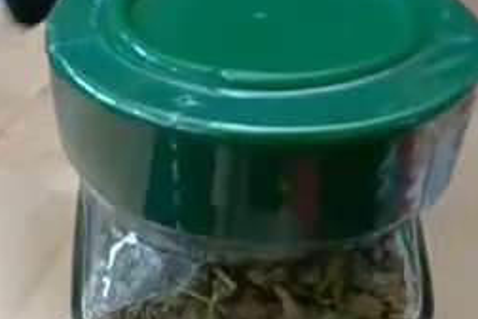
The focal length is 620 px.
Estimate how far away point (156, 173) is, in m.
0.057
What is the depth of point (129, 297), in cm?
7.1
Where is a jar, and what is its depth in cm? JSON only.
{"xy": [270, 69], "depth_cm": 5.7}
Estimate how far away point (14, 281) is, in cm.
15.5
